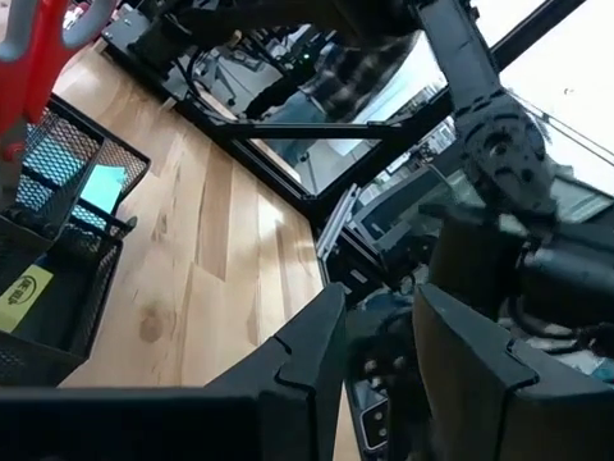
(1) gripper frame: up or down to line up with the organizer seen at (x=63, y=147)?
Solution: up
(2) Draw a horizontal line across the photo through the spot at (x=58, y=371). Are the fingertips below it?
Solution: no
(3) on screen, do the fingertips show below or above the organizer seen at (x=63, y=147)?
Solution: below
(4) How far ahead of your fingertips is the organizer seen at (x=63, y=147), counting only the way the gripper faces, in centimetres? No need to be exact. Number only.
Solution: 15
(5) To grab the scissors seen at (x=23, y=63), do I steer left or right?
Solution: left
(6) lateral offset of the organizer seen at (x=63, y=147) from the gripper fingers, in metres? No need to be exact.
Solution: 0.18 left
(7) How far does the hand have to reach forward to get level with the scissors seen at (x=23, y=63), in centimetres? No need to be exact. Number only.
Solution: 10
